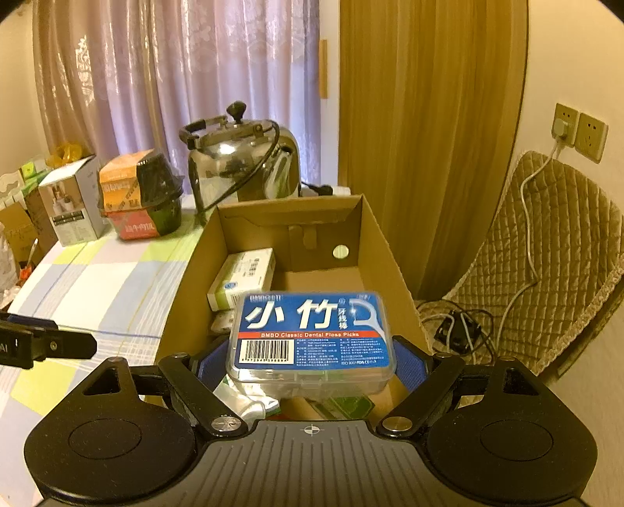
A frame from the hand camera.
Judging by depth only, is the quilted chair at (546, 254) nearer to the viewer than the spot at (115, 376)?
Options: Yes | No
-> No
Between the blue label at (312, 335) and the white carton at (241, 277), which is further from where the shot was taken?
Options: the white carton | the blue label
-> the white carton
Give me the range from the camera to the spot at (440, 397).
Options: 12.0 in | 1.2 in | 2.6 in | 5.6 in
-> 2.6 in
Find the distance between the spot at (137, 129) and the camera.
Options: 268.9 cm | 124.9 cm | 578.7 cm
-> 124.9 cm
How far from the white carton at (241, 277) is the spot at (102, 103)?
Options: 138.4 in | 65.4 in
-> 65.4 in
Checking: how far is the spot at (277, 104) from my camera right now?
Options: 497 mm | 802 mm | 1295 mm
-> 1295 mm
